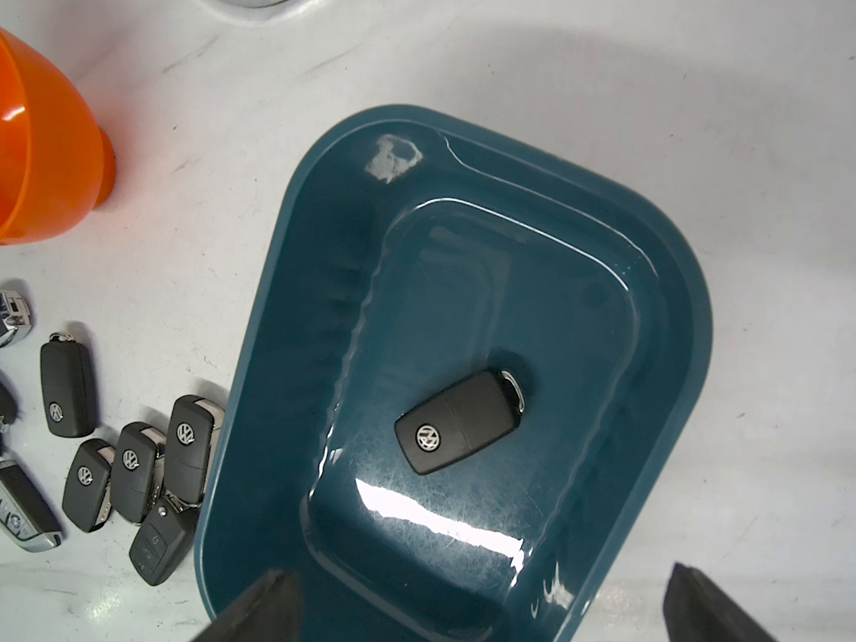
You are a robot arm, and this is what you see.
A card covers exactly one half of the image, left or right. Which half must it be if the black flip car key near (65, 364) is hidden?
Left.

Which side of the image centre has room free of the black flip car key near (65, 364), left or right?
Right.

